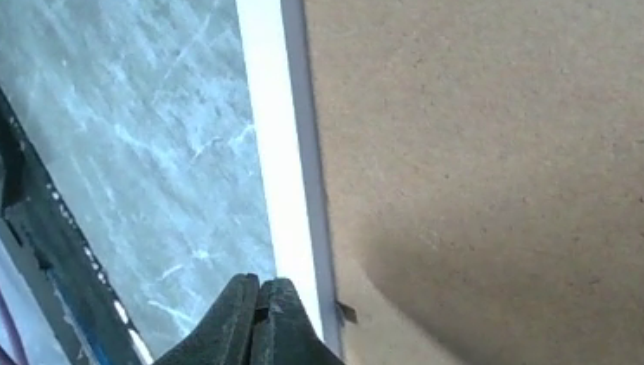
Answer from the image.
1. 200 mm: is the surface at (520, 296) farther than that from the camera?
No
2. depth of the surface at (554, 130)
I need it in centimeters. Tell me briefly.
Looking through the camera, the surface at (554, 130) is about 11.2 cm away.
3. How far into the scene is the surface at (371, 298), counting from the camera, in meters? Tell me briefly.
The camera is separated from the surface at (371, 298) by 0.160 m.
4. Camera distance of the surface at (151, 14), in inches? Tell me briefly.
The surface at (151, 14) lies at roughly 8.3 in from the camera.
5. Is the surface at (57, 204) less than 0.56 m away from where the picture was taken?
Yes
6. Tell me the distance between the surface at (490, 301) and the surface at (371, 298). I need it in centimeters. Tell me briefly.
The surface at (490, 301) and the surface at (371, 298) sit about 3.2 cm from each other.
